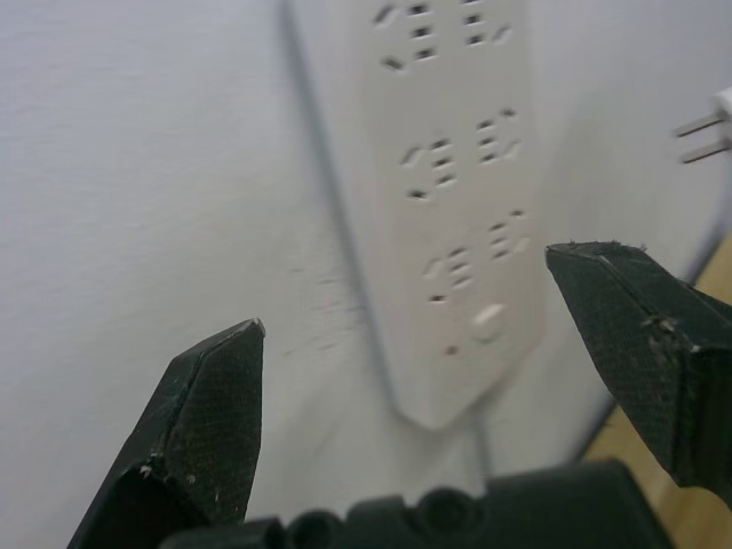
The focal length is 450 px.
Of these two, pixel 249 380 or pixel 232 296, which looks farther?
pixel 232 296

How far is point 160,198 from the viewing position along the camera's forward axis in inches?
5.13

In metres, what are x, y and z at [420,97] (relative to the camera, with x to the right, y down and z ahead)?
(0.017, -0.058, 0.148)

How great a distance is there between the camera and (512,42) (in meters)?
0.169

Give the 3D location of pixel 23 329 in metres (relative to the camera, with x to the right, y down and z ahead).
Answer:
(-0.091, 0.015, 0.117)

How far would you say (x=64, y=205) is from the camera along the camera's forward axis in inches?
4.62

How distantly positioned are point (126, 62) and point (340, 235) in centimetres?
8.7

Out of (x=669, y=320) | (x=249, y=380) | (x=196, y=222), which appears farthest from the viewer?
(x=196, y=222)

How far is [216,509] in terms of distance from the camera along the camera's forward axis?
0.231 ft

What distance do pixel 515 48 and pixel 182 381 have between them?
0.543 feet

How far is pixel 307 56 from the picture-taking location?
14.0 cm

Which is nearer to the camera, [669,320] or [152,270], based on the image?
[669,320]

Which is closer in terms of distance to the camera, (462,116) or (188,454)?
(188,454)

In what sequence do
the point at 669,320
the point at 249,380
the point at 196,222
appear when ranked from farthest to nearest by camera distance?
the point at 196,222, the point at 249,380, the point at 669,320

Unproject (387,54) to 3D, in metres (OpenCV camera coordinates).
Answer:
(0.006, -0.066, 0.135)

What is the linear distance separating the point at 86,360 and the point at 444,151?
0.133 m

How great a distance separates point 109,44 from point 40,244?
5.5 cm

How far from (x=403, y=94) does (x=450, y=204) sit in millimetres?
48

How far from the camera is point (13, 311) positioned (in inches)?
4.54

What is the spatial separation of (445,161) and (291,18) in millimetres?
70

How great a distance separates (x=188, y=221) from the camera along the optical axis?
13.6cm

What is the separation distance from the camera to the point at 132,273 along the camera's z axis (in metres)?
0.130

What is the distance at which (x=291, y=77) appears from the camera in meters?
0.143
